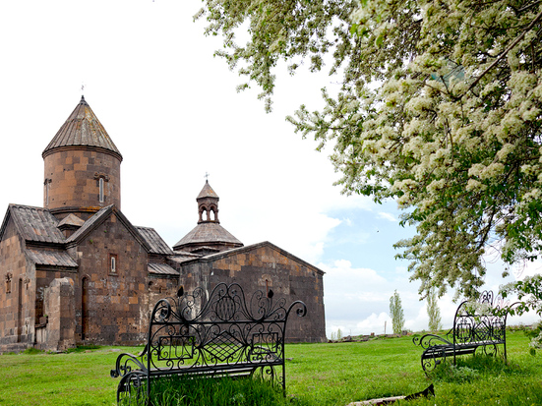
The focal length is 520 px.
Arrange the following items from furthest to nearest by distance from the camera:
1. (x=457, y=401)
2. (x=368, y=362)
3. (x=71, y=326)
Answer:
(x=71, y=326), (x=368, y=362), (x=457, y=401)

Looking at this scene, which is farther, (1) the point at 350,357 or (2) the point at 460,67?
(1) the point at 350,357

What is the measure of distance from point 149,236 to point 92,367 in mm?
17963

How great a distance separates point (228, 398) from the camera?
6795mm

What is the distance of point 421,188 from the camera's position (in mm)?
5775

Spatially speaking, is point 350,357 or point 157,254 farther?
point 157,254

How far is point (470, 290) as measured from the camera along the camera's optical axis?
293 inches

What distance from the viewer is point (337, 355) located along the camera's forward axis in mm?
17023

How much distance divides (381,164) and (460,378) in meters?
5.72

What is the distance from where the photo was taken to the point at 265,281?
29.8 metres

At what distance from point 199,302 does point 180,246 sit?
8.19m

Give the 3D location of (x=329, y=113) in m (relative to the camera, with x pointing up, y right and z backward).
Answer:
(1.43, 0.93, -8.35)

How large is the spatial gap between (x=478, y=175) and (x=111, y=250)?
24.9m

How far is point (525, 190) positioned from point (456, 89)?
1933 mm

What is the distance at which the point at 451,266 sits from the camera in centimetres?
714

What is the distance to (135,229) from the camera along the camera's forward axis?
28541 millimetres

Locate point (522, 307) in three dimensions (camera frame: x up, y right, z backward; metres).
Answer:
(-1.15, 2.78, -5.69)

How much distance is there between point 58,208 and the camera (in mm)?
29234

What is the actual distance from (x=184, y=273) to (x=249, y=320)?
22.6 meters

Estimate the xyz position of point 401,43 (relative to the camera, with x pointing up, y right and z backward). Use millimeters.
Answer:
(2432, 1998, -7922)

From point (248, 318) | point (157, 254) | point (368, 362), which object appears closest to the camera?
point (248, 318)

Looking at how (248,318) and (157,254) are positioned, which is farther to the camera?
(157,254)

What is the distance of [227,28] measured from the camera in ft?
28.3
